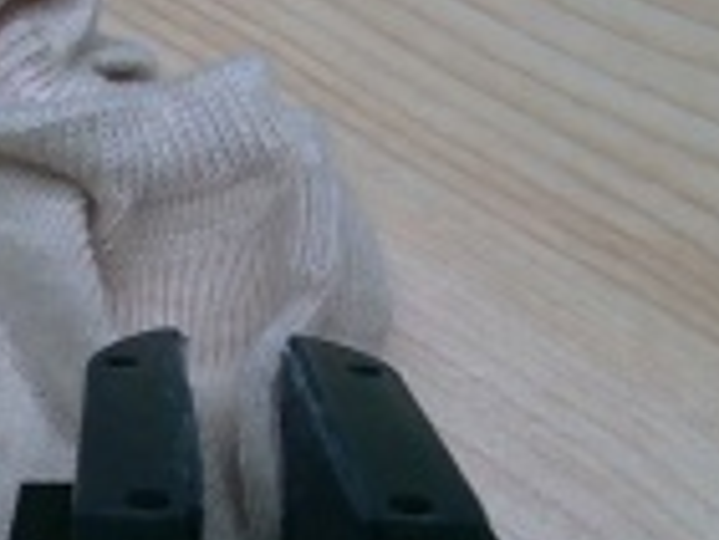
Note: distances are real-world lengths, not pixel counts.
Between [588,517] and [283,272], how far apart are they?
4.4cm

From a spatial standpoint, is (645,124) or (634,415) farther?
(645,124)

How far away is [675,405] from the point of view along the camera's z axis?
0.136 m

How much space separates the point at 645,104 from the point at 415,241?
0.144 feet

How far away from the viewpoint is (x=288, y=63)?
0.544 feet

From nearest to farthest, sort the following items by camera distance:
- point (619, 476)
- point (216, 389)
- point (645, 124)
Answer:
point (216, 389) → point (619, 476) → point (645, 124)

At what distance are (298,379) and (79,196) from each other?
1.34 inches

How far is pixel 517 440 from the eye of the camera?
0.130 metres

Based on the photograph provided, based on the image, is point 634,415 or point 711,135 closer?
point 634,415

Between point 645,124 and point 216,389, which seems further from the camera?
point 645,124

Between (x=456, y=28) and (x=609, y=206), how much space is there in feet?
0.127

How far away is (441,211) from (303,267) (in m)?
0.045

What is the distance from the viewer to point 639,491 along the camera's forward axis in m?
0.128

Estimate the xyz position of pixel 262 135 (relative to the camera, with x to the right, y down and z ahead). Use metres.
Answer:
(-0.010, -0.013, 0.113)

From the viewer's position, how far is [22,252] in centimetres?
10.8

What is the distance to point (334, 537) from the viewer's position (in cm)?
7.9

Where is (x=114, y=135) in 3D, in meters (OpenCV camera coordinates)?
(-0.024, -0.013, 0.109)

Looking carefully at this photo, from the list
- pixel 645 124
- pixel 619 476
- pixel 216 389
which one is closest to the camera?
pixel 216 389

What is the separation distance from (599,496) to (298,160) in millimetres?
50

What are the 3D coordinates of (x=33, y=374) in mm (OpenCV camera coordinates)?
(-32, 10, 104)

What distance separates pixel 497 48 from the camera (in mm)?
173

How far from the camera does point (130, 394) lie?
8.7 centimetres

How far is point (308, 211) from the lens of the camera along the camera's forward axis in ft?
0.366
